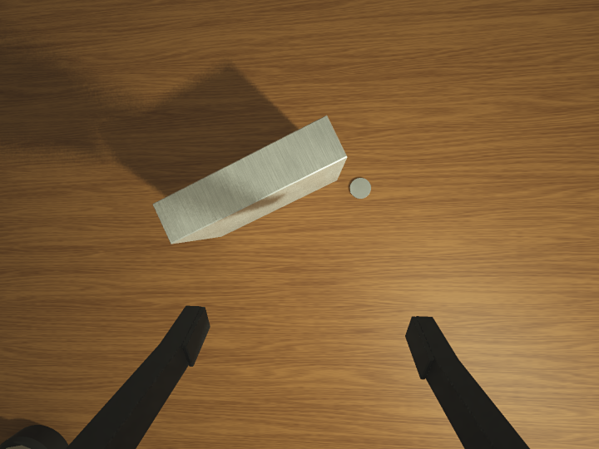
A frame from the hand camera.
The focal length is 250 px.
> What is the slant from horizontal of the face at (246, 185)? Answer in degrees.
approximately 0 degrees
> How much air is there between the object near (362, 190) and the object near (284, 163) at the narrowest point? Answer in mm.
approximately 16 mm
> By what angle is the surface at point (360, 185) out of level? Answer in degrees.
approximately 0 degrees
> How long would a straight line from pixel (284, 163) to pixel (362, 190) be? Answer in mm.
approximately 124 mm
